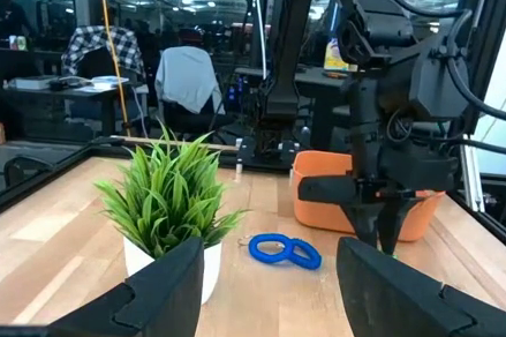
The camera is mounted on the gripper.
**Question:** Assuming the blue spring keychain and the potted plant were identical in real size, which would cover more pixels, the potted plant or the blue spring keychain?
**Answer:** The potted plant

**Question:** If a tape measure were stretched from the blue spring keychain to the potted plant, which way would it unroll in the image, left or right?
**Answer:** Left

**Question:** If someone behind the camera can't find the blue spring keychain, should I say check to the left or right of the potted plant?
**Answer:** Right

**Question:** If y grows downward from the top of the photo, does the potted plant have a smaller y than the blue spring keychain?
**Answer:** Yes

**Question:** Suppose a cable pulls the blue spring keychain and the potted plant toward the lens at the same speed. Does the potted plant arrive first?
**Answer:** Yes

